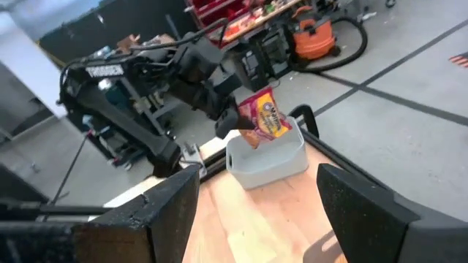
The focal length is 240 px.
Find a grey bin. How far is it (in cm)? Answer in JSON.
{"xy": [272, 166], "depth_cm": 55.0}
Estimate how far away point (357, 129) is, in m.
1.791
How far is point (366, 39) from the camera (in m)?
2.699
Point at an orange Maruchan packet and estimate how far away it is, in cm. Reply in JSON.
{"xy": [257, 108], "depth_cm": 50.7}
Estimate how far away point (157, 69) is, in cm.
42.4
